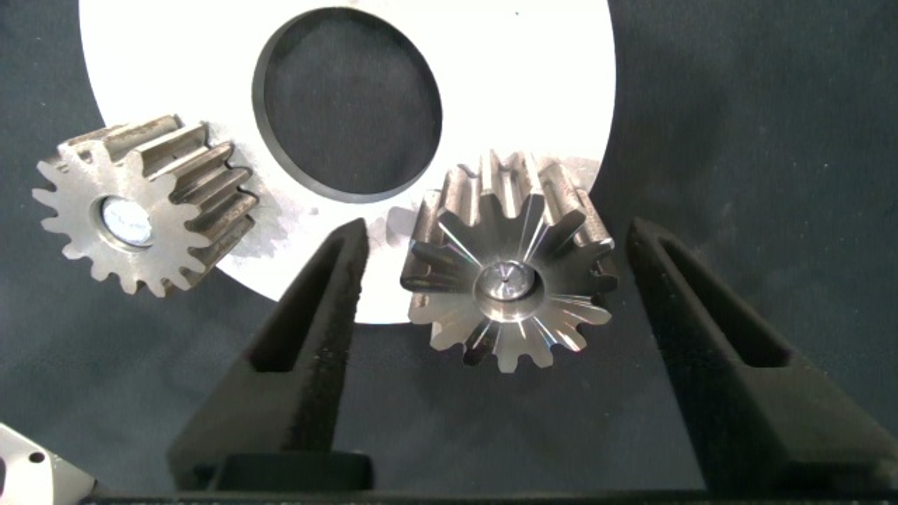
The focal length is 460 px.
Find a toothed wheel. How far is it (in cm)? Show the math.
Position in the image: (150, 205)
Edge pixels: (123, 127), (174, 287)
Size in pixels = √((174 - 123)² + (287 - 127)²) = 168 px
Physical size ≈ 4.0 cm
Depth = focal length × physical size / size in pixels = 460 × 4.0 / 168 = 11.0 cm
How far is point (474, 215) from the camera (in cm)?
9.8
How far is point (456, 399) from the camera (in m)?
0.18
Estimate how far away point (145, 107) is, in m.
0.12
